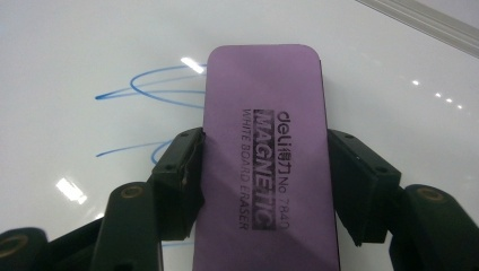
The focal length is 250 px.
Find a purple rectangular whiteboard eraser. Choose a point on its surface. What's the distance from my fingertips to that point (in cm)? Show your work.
Where the fingertips would meet: pixel (258, 149), depth ≈ 11.2 cm
Purple rectangular whiteboard eraser: pixel (267, 223), depth ≈ 8.0 cm
Ahead = object depth - fingertip depth = 8.0 - 11.2 = -3.2 cm
Right of the fingertips ≈ 0.0 cm
Down from the fingertips ≈ 2.2 cm
Distance = √(ahead² + right² + down²) = √((-3.2)² + 0.0² + 2.2²) = 3.9 cm
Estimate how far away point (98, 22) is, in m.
0.156
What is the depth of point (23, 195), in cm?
12.3
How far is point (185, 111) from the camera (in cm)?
13.4
